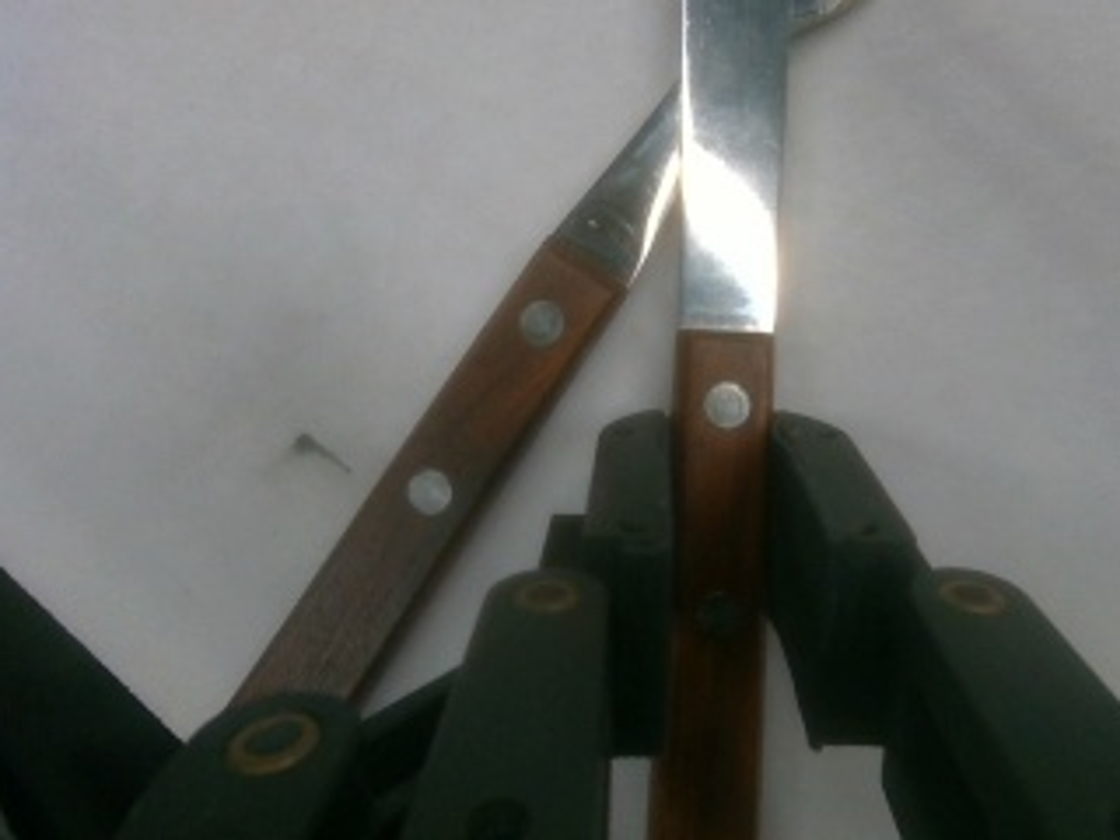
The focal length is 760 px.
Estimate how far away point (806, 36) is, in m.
0.108
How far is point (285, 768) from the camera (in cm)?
5.2
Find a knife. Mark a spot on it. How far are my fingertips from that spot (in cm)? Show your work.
Where the fingertips would meet: at (709, 478), depth ≈ 11.2 cm
Knife: at (715, 435), depth ≈ 8.7 cm
Forward = object depth - fingertip depth = 8.7 - 11.2 = -2.5 cm
Right of the fingertips ≈ -0.1 cm
Down from the fingertips ≈ -0.7 cm
Straight-line distance = sqrt(forward^2 + right^2 + down^2) = sqrt((-2.5)^2 + (-0.1)^2 + (-0.7)^2) = 2.6 cm
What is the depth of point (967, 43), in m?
0.108
